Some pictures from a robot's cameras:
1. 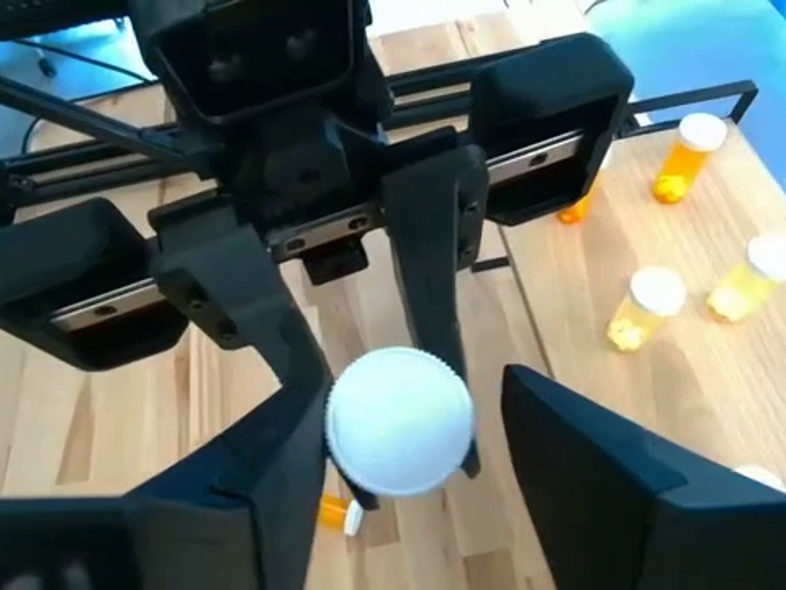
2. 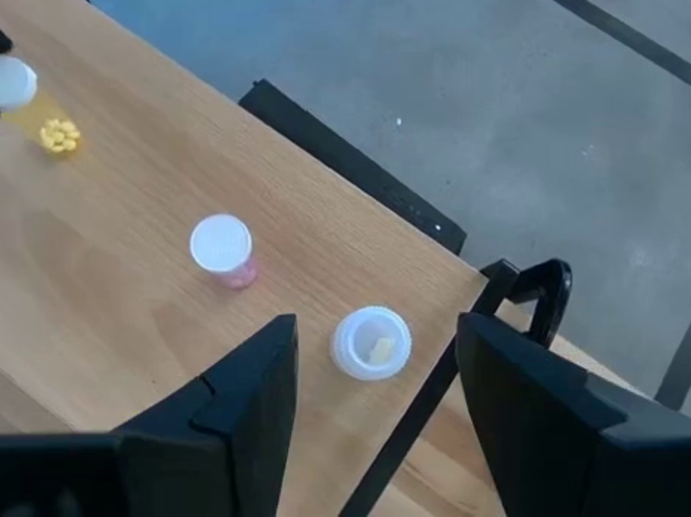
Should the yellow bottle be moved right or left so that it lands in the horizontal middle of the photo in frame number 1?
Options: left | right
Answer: left
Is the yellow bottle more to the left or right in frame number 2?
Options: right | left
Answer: left
